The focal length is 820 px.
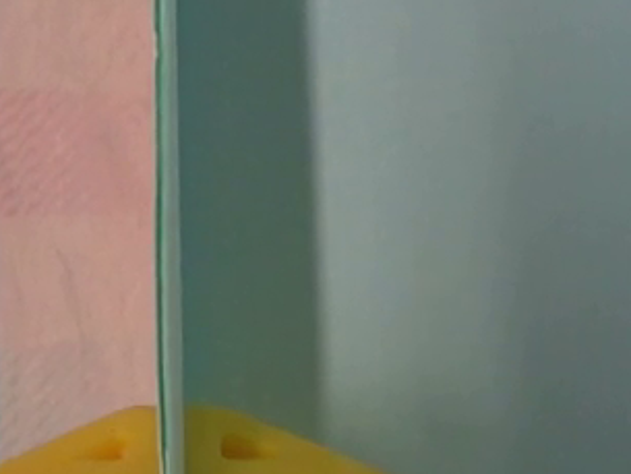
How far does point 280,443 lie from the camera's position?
0.083m

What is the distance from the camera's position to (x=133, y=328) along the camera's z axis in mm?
337

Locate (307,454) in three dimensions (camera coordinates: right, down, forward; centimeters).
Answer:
(-0.1, 2.1, 8.1)

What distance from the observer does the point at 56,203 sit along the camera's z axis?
40.2 centimetres

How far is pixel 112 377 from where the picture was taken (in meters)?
0.354

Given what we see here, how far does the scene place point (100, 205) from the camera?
0.358m

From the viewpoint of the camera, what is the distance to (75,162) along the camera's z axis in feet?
1.255

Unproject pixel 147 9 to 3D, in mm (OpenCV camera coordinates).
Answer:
(-67, -92, 315)

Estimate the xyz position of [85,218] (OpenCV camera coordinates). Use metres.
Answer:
(-0.108, -0.008, 0.372)

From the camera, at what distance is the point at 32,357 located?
0.441 metres

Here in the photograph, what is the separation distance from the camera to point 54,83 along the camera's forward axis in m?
0.400

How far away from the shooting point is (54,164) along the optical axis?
1.323ft
